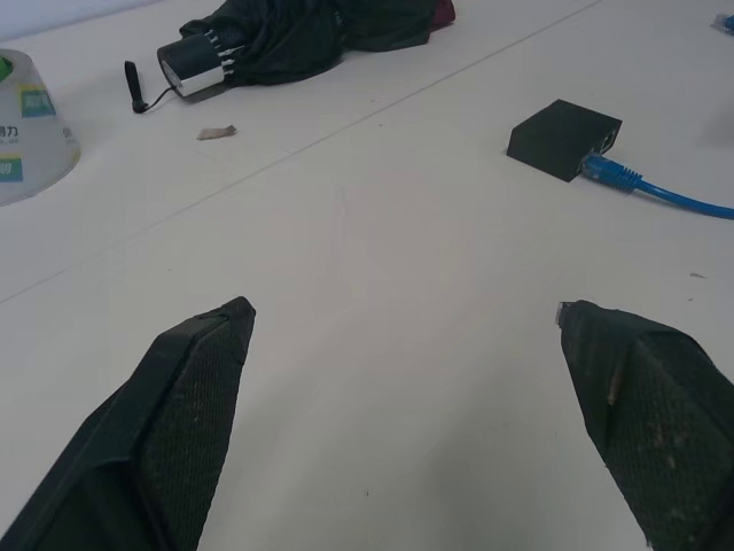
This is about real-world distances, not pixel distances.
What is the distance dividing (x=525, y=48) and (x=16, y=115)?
39.7 cm

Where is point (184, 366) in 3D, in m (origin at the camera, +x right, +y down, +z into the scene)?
(-0.028, 0.014, 0.070)

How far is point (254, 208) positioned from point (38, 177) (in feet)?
0.49

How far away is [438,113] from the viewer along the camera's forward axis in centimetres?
33.9

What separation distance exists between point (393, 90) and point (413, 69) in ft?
0.14

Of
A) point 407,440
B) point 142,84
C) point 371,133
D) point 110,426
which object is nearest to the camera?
point 110,426

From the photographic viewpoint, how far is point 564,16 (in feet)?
1.50

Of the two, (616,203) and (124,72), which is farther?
(124,72)

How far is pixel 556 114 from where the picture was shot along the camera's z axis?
0.29 metres

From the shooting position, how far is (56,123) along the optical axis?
299 mm

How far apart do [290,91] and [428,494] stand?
0.34m

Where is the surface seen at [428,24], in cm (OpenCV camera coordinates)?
(5.6, -23.8, 42.3)

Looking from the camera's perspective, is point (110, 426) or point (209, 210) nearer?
point (110, 426)

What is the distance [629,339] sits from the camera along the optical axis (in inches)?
2.92

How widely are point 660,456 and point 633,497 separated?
1.1 centimetres

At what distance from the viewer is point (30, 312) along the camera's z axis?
0.23m

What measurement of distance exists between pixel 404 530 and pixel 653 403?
10.4 cm

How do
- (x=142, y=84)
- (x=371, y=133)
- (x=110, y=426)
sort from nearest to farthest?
(x=110, y=426) → (x=371, y=133) → (x=142, y=84)

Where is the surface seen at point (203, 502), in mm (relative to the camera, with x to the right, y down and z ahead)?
(-26, 36, 72)

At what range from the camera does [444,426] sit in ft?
0.55

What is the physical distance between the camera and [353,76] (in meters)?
0.39

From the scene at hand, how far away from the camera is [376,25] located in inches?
16.14

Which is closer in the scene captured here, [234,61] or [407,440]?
[407,440]
